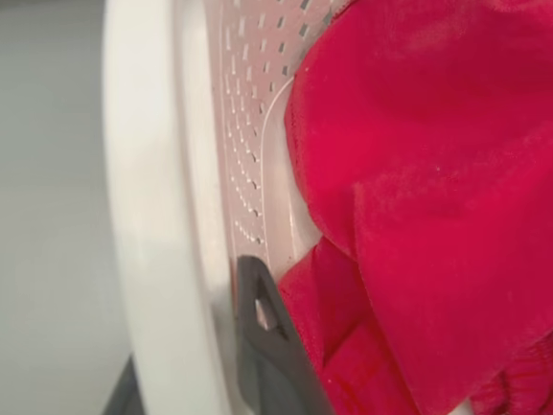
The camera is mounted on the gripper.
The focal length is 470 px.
> Tell me the distance from the viewpoint to the spot at column 310, row 246. Round it. Don't use digits.
nineteen centimetres
> The spot at column 28, row 162 is how far from the camera? Round it. Don't use digits.
twenty-five centimetres
> Where along the depth axis is the spot at column 409, row 28, counting from the camera? Round it. Don't use digits.
seventeen centimetres
> depth from camera for the spot at column 374, row 403
Round it. Don't use digits.
seventeen centimetres
